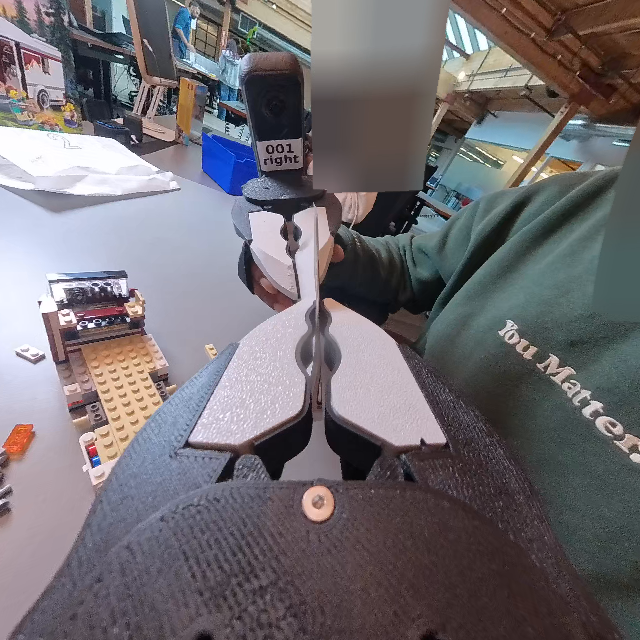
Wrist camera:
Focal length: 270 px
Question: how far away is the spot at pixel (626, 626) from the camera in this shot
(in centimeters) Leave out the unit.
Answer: 15.2

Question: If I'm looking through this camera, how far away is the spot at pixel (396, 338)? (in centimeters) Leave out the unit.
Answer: 47.6

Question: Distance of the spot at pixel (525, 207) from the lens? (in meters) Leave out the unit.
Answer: 0.304

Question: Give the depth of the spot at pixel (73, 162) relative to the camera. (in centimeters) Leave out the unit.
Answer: 40.6

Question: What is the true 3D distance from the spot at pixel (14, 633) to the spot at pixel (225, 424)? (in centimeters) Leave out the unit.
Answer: 15.6

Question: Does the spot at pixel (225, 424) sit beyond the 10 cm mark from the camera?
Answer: no

